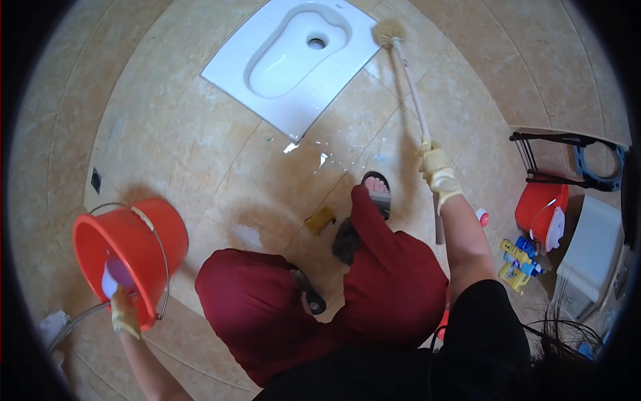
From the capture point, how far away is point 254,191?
0.620 meters

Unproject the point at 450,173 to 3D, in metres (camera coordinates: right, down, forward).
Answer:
(0.299, -0.059, 0.414)

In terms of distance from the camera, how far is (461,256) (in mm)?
309

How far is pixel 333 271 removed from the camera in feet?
2.328

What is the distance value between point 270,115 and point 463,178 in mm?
751

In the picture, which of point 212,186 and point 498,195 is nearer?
point 212,186

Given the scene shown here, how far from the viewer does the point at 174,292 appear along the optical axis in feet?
2.243

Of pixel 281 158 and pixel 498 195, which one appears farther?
pixel 498 195

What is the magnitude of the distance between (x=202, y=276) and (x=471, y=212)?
52.6 centimetres

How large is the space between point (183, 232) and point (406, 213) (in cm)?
80.8

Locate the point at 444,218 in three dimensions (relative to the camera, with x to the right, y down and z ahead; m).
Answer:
(0.253, 0.041, 0.373)

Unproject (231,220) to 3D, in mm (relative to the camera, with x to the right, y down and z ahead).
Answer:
(-307, 74, 640)

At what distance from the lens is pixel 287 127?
0.578 meters

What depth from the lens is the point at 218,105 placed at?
53.8 centimetres

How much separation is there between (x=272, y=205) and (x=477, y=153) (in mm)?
832

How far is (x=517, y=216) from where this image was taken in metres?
0.803

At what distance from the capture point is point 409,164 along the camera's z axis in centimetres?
65.6

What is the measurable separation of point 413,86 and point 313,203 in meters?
0.463

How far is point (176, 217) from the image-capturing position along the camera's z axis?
605 mm

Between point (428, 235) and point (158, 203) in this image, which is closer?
point (158, 203)

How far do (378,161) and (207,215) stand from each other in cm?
59.9
